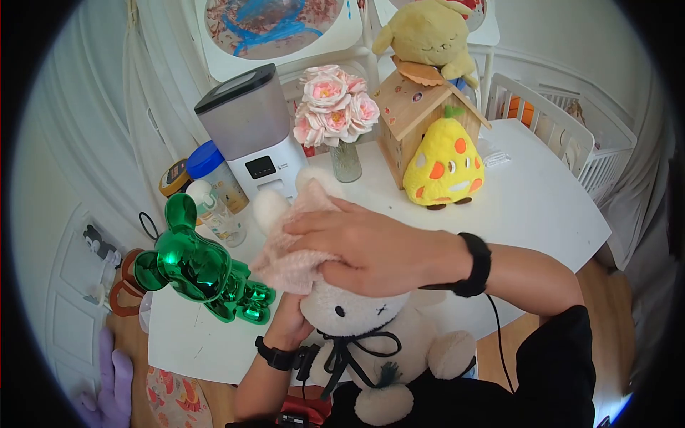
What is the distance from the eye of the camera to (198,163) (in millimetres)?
424

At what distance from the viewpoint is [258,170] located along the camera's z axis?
46.4cm

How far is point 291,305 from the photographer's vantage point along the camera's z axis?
0.248 metres

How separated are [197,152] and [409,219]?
54.7cm

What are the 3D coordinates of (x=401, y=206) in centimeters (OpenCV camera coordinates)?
(12.1, -0.7, 48.8)

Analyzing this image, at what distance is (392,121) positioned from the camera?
430mm

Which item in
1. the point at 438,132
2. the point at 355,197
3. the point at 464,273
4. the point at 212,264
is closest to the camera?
the point at 464,273

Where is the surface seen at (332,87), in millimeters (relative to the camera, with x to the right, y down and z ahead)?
(-29, -229, 369)

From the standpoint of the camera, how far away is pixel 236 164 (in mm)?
448

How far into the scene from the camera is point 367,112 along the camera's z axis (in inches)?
16.48

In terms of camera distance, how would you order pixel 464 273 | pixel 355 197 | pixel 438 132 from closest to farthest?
1. pixel 464 273
2. pixel 438 132
3. pixel 355 197

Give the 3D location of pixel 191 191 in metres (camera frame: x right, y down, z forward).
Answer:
(-0.313, -0.035, 0.359)

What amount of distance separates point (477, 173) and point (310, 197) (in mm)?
364

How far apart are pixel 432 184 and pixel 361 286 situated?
0.301m

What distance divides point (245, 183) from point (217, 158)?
0.095 meters

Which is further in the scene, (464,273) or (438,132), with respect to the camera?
(438,132)

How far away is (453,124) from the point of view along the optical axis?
0.358 m

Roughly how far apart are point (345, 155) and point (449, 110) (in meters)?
0.262

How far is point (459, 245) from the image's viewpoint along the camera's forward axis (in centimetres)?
18.1

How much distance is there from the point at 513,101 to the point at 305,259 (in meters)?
1.049

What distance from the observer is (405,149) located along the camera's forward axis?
0.443 metres

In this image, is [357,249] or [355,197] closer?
[357,249]
